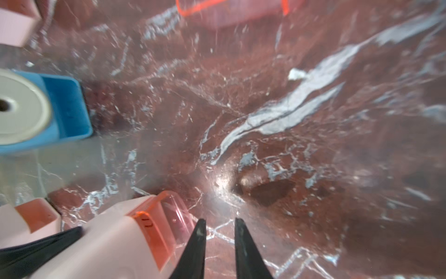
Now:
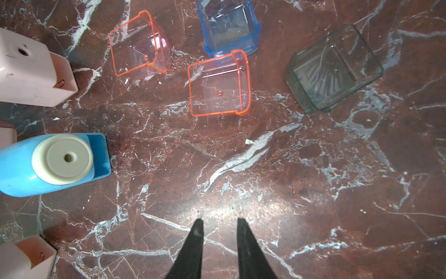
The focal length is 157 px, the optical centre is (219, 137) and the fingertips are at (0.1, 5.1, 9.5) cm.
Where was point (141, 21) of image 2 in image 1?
out of view
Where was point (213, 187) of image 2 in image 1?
[226, 159]
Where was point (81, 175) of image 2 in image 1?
[29, 132]
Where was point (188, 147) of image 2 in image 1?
[184, 93]
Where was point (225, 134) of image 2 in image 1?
[249, 62]
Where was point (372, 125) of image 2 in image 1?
out of view
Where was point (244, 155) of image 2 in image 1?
[286, 102]
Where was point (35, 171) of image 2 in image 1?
out of view
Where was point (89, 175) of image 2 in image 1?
[50, 134]
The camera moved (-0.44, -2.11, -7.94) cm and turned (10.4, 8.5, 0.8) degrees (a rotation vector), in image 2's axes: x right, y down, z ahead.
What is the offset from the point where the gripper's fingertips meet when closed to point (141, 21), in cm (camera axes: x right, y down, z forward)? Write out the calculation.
Match in image 1: out of view, so can't triangulate
Depth ≈ 20.6 cm
Right of the camera ≈ -10.2 cm
Down from the camera ≈ -14.2 cm
From the fingertips = (right, down, depth) − fingertips = (-10.2, -14.2, 20.6) − (0.1, 5.1, 9.5) = (-10.3, -19.3, 11.1) cm
Is that point where the fingertips would close? no
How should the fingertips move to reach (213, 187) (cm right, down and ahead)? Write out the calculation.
Match in image 1: (226, 159)
Lens distortion: small
Without the rotation = (226, 159) rotated by (-10.4, -8.5, -0.8) degrees = (203, 189)
Shift in x = 203 − 213 = -10 px
Pixels from centre = 203 − 219 = -16 px
Depth = (focal length × move right − pixels from centre × move ahead) / shift = (157 × (-0.44) − (-16) × (-7.94)) / (-10) = (-69.08 − 127.04) / (-10) = -196.12 / (-10) = 19.6 cm
Right of the camera ≈ -0.7 cm
Down from the camera ≈ 5.9 cm
From the fingertips = (right, down, depth) − fingertips = (-0.7, 5.9, 19.6) − (0.1, 5.1, 9.5) = (-0.8, 0.8, 10.1) cm
Is that point where the fingertips would close? no
